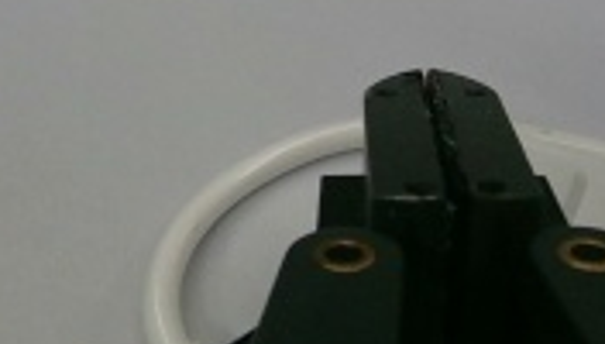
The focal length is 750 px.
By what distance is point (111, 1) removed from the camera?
0.696 feet

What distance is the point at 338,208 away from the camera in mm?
87

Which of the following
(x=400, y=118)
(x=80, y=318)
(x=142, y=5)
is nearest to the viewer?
(x=400, y=118)

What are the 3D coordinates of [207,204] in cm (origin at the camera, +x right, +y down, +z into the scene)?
(-2.0, 0.6, 16.2)

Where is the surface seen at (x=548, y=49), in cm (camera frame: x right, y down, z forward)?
(6.0, -3.0, 17.8)

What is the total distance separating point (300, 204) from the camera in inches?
6.37

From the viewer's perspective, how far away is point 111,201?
171 mm

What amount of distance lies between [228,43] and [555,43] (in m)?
0.08

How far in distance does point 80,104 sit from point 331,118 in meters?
0.06

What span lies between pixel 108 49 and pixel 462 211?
0.478 feet

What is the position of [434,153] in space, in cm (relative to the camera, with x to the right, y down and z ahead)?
(1.5, -0.2, 8.6)

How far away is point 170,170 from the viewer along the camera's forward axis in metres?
0.17

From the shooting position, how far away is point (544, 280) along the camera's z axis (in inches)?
2.66

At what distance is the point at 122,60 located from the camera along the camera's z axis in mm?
198

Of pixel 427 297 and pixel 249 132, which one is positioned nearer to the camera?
pixel 427 297

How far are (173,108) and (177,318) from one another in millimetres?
57

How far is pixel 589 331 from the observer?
0.199 feet

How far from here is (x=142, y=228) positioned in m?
0.17

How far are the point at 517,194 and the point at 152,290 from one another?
0.10 metres

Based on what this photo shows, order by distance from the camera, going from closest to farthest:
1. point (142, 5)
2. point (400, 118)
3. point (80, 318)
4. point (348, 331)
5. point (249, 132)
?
point (348, 331) < point (400, 118) < point (80, 318) < point (249, 132) < point (142, 5)

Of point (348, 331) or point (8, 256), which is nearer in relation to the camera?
point (348, 331)

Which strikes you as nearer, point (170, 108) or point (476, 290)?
point (476, 290)
